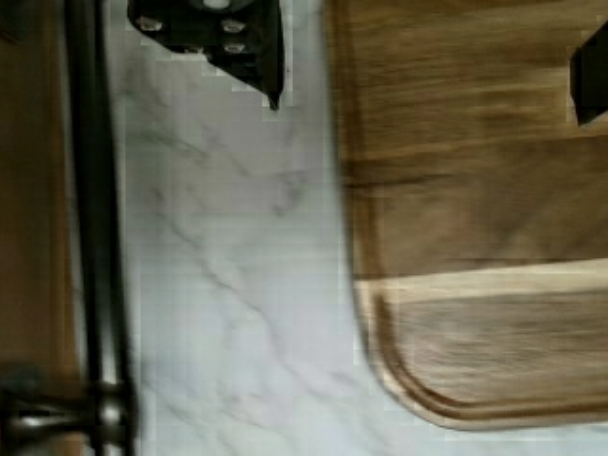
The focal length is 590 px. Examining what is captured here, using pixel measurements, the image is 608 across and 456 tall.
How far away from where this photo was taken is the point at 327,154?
372 millimetres

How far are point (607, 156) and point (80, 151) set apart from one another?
0.297 meters

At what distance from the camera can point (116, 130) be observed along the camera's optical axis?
0.383 m

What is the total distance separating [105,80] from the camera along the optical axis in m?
0.306

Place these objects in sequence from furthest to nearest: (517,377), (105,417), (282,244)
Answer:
(282,244) > (517,377) > (105,417)

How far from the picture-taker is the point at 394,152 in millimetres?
356

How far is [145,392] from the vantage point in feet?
1.177

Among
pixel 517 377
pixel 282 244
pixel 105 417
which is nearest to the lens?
pixel 105 417

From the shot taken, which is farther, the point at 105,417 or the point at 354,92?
the point at 354,92

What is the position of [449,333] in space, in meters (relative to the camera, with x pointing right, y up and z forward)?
(0.084, -0.061, 0.340)

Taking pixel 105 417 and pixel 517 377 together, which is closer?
pixel 105 417

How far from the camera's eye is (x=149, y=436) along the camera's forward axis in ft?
1.165

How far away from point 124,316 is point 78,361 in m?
0.092

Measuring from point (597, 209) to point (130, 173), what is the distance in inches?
11.31

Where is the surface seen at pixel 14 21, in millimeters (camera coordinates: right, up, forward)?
(-160, 114, 326)

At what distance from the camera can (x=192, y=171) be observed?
377 millimetres

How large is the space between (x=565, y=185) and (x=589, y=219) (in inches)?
0.96

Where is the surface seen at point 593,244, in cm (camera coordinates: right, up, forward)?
(16.9, -0.9, 34.2)

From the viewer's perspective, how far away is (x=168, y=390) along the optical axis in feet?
1.174

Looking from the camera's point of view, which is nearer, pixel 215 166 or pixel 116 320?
pixel 116 320

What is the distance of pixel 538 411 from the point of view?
33.5 centimetres

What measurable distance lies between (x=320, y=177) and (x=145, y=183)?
0.112 metres

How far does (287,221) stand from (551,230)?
0.158 m
